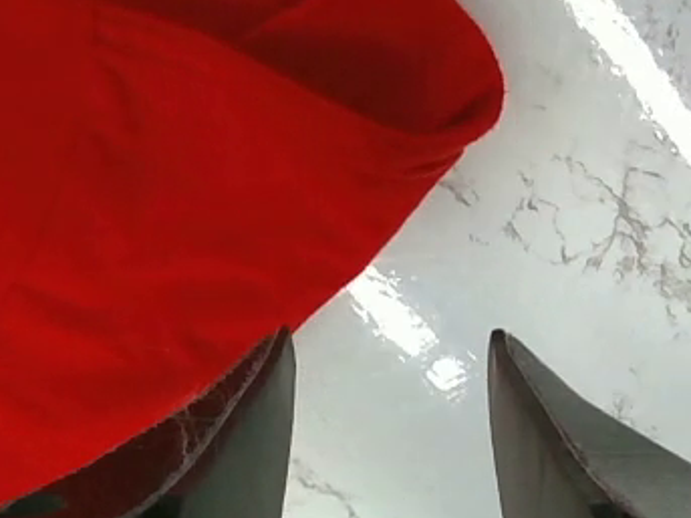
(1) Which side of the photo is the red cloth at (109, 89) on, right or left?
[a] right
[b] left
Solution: b
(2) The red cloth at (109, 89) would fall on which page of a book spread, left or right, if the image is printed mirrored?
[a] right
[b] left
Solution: a
